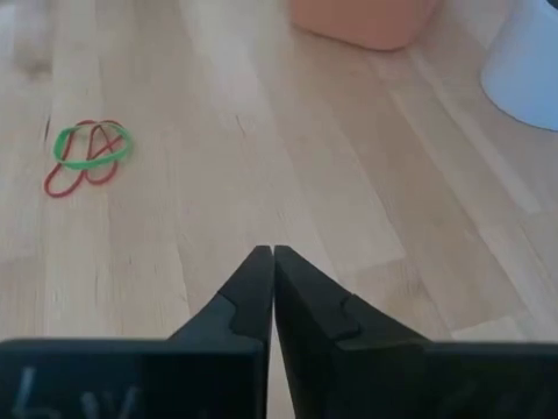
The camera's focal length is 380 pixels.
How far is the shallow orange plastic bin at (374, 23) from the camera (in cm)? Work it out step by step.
Actual size: about 10.6 cm
Edge pixels: (297, 25), (424, 25)
Size in the image = 424 - 297 = 127 px
Distance from the camera = focal length * actual size / size in the image = 380 * 10.6 / 127 = 31.7 cm
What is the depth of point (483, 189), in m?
0.250
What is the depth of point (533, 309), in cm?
20.9
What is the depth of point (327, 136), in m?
0.290
